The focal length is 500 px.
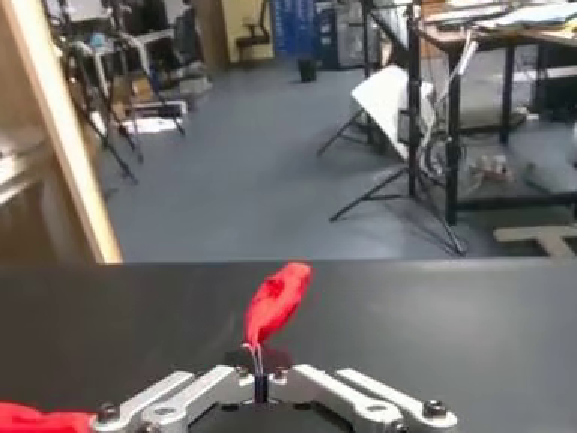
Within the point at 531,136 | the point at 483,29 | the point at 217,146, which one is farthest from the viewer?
the point at 217,146

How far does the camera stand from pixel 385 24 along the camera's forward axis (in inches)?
130.20

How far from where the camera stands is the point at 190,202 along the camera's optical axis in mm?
2827

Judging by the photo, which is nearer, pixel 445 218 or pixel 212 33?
pixel 445 218

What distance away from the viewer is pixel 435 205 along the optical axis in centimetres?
219.7

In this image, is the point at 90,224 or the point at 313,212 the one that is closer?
the point at 90,224

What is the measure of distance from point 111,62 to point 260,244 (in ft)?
11.362

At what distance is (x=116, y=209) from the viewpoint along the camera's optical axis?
9.444ft

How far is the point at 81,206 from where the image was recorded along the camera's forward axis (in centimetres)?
96.1

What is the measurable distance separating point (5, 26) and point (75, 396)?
1.221m

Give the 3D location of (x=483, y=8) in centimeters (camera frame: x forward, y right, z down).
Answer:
(255.0, 92.9, -100.1)

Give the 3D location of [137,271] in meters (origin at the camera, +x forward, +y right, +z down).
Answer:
(0.467, -0.147, 0.053)

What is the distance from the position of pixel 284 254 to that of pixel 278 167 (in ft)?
3.698

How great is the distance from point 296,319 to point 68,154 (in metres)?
0.763

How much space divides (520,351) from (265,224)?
2.121m

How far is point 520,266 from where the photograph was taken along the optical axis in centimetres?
40.7

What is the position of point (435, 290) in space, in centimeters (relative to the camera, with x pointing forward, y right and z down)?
(38.9, 11.0, 5.7)

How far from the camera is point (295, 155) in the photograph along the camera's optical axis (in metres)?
3.325

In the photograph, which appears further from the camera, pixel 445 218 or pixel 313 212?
pixel 313 212

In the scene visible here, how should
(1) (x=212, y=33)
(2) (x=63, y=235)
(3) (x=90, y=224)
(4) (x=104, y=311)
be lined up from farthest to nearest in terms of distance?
(1) (x=212, y=33)
(2) (x=63, y=235)
(3) (x=90, y=224)
(4) (x=104, y=311)

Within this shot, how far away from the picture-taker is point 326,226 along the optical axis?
2.318 m

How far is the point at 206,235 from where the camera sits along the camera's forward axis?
2.413m

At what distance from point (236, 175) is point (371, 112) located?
886 millimetres
